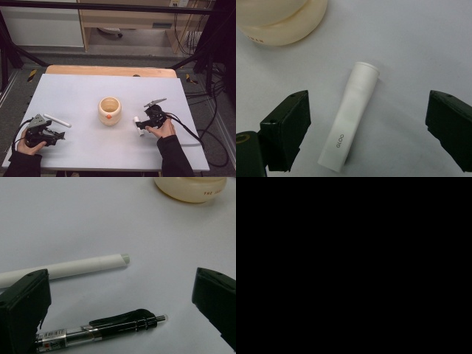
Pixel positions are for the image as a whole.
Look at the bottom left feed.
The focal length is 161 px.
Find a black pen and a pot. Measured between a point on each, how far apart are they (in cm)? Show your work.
Black pen: pixel (103, 330), depth ≈ 11.5 cm
Pot: pixel (190, 188), depth ≈ 20.5 cm
Gap in the image plane ≈ 18.4 cm
Depth gap = 20.5 − 11.5 = 9.0 cm
Total distance = √(gap in the image plane² + depth gap²) = √(18.4² + 9.0²) = 20.5 cm
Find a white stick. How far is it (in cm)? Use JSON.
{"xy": [65, 269], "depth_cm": 14.0}
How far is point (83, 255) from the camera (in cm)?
16.1
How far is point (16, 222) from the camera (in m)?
0.18
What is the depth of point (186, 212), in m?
0.22
